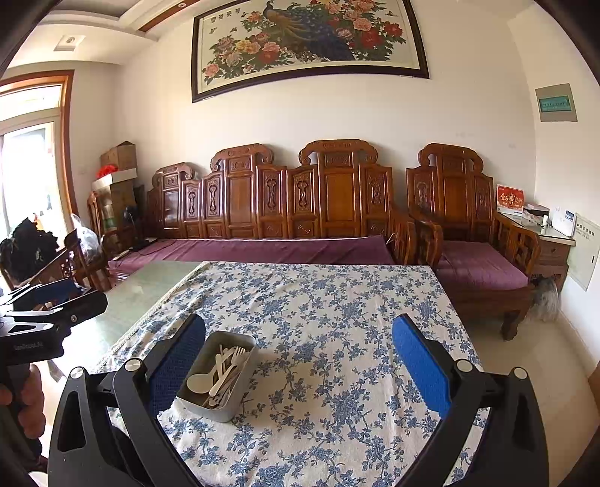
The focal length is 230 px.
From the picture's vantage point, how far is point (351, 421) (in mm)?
328

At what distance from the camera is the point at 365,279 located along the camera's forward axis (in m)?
0.787

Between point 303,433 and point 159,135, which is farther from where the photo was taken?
point 159,135

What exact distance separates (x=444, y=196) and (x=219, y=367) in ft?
5.075

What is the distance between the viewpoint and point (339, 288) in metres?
0.745

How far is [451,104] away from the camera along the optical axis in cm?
109.5

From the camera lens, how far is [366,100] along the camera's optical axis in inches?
49.38

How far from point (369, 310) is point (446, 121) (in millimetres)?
1450

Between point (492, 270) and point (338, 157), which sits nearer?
point (492, 270)

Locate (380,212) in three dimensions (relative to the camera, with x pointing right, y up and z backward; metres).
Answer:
(0.531, 0.258, -1.416)

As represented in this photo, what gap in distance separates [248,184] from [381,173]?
0.924m

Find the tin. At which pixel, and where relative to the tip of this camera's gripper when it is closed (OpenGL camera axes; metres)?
[219,374], offset (-0.170, -0.223, -0.293)

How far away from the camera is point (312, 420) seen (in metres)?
0.338

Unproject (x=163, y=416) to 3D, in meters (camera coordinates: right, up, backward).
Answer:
(-0.277, -0.335, -0.323)

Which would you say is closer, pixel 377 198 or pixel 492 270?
pixel 492 270

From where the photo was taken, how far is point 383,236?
1.439 meters

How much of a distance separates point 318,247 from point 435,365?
4.246 ft

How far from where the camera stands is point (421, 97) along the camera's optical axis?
1142 millimetres
